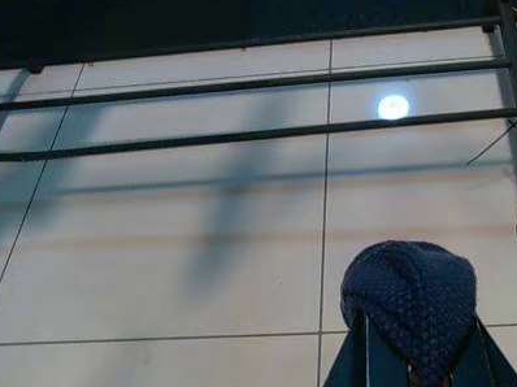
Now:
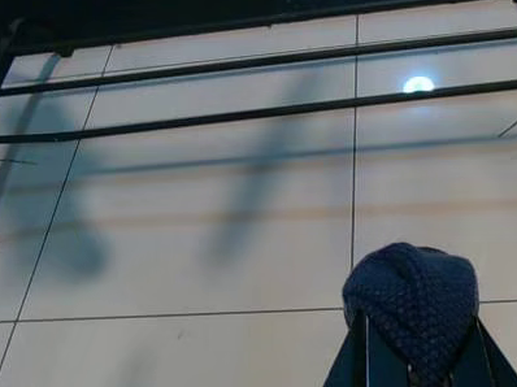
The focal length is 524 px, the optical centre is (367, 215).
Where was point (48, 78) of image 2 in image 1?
[16, 95]
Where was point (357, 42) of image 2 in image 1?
[330, 68]
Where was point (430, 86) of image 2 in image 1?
[401, 114]
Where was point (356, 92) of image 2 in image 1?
[329, 119]
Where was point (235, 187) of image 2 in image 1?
[208, 210]
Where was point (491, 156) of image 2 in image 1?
[460, 183]
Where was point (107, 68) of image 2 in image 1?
[77, 87]
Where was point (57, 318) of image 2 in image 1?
[19, 342]
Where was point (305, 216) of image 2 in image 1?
[277, 240]
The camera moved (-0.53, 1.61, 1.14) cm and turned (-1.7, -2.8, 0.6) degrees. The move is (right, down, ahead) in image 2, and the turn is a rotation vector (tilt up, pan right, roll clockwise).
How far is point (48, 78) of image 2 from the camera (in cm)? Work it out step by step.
Match in image 1: (16, 95)
Lens distortion: small
With the camera's turn undone = (16, 95) rotated by (1.7, 2.8, -0.6) degrees = (48, 86)
Parallax in y = 86 - 78 = 8 px, too small to triangulate
Estimated depth ≈ 115.2 cm
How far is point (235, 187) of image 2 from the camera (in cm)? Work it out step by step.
Match in image 1: (208, 210)
Lens distortion: small
With the camera's turn undone = (208, 210) rotated by (1.7, 2.8, -0.6) degrees = (235, 196)
Parallax in y = 196 - 187 = 9 px, too small to triangulate
Estimated depth ≈ 92.8 cm
